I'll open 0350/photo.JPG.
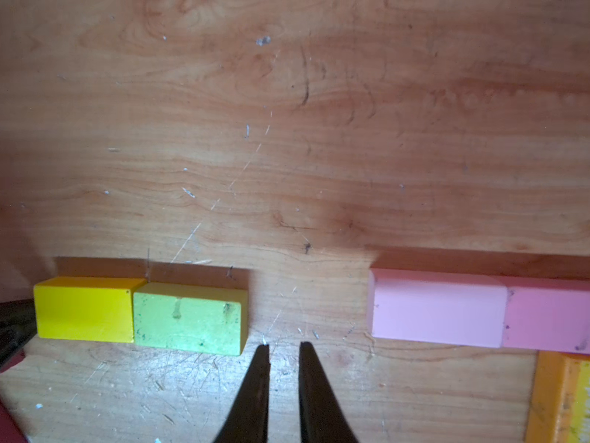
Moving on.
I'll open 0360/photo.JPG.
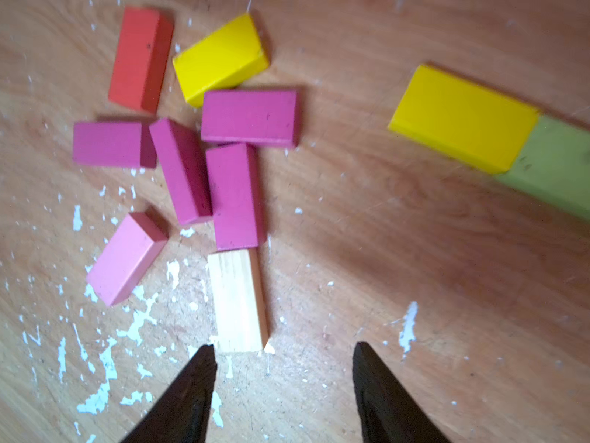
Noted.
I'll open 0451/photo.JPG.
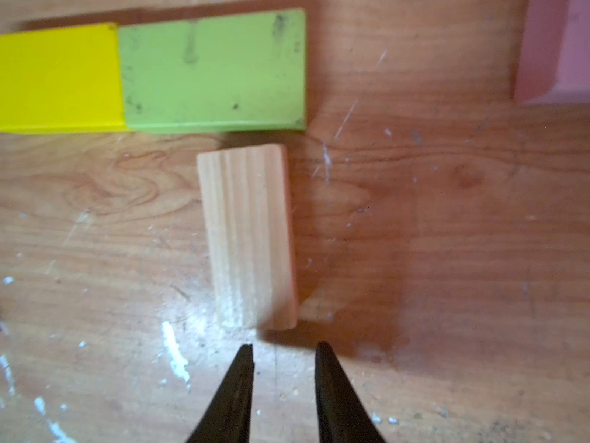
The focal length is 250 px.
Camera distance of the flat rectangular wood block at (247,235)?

~0.085 m

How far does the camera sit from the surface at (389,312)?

~0.097 m

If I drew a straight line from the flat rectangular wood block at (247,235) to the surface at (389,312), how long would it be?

~0.060 m

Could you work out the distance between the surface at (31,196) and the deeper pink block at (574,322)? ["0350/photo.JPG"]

~0.298 m

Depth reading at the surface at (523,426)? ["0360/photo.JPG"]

~0.139 m

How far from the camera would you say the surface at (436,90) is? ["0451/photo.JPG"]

~0.082 m

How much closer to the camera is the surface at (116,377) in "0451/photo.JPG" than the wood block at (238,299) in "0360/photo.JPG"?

0.040 m

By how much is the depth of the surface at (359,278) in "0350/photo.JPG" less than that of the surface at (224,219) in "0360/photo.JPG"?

0.022 m

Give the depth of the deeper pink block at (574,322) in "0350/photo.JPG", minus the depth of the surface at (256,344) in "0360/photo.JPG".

-0.043 m

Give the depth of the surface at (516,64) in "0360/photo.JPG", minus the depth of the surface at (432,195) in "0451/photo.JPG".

0.048 m

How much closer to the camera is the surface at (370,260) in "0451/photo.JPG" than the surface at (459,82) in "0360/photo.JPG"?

0.033 m

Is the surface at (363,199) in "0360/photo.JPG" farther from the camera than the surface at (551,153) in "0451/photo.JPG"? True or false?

true

